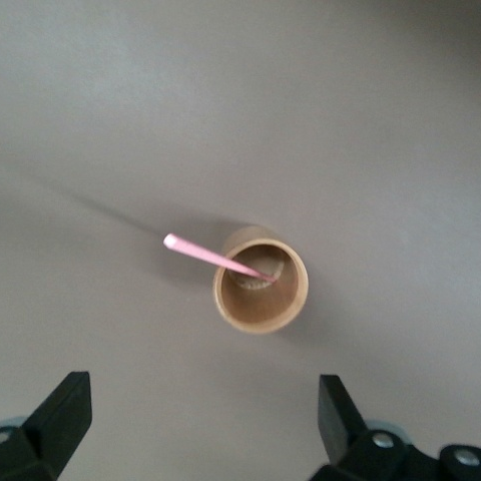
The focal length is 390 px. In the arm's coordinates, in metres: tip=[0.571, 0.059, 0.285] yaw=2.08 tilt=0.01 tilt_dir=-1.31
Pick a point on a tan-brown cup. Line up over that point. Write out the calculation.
Tan-brown cup: at (257, 306)
Going straight down, the gripper lands at: (221, 290)
Offset right in the image ~ 0.034 m
Offset up in the image ~ -0.030 m
Image right, in the arm's axes = (cos(yaw), sin(yaw)) = (cos(2.08), sin(2.08)) = (-0.487, 0.873)
Image up, in the arm's axes = (-sin(yaw), cos(yaw)) = (-0.873, -0.487)
Move = offset right * image right + offset up * image up = 0.034 * (-0.487, 0.873) + (-0.030) * (-0.873, -0.487) = (0.010, 0.044) m
Goal = tip + move = (0.571, 0.059) + (0.010, 0.044) = (0.581, 0.103) m
Distance to move = sqrt(0.010**2 + 0.044**2) = 0.045 m
Lined up before moving (within 0.02 m)? 0.045 >= 0.02, so no
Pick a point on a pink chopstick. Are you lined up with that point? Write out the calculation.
Pink chopstick: at (174, 243)
Going straight down, the gripper lands at: (221, 290)
Offset right in the image ~ -0.026 m
Offset up in the image ~ 0.050 m
Image right, in the arm's axes = (cos(yaw), sin(yaw)) = (cos(2.08), sin(2.08)) = (-0.487, 0.873)
Image up, in the arm's axes = (-sin(yaw), cos(yaw)) = (-0.873, -0.487)
Move = offset right * image right + offset up * image up = -0.026 * (-0.487, 0.873) + 0.050 * (-0.873, -0.487) = (-0.031, -0.047) m
Goal = tip + move = (0.571, 0.059) + (-0.031, -0.047) = (0.540, 0.012) m
Distance to move = sqrt((-0.031)**2 + (-0.047)**2) = 0.056 m
Lined up (within 0.02 m)? 0.056 >= 0.02, so no
